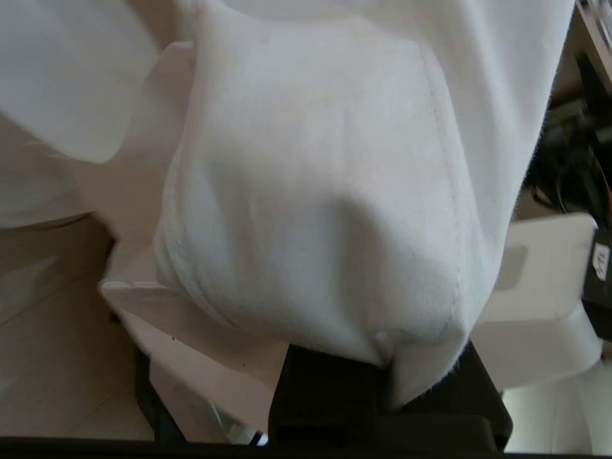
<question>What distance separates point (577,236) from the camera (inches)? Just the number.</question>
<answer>13.9</answer>
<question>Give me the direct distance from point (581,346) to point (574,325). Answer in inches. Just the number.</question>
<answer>0.8</answer>
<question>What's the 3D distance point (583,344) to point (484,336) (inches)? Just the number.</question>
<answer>2.8</answer>
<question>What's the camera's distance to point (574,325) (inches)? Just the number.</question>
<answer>11.8</answer>
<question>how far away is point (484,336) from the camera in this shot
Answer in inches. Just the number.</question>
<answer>13.3</answer>
